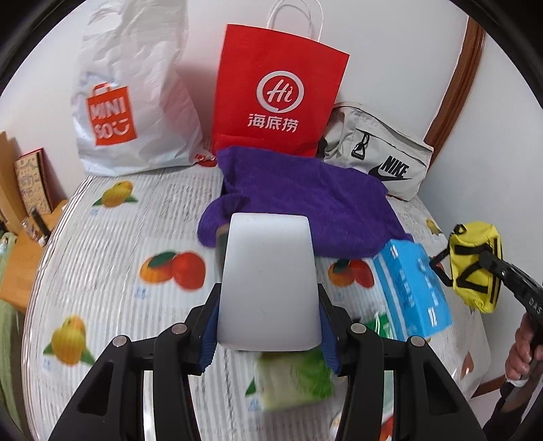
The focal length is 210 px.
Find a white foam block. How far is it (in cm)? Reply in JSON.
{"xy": [267, 282], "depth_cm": 10.8}
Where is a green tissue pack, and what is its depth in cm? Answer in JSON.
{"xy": [293, 380], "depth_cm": 15.9}
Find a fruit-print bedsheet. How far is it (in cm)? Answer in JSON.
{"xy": [111, 258], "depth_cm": 21.4}
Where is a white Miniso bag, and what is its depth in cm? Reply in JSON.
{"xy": [132, 102], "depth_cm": 19.5}
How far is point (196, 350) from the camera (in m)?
0.07
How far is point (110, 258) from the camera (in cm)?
21.3
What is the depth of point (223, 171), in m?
0.31
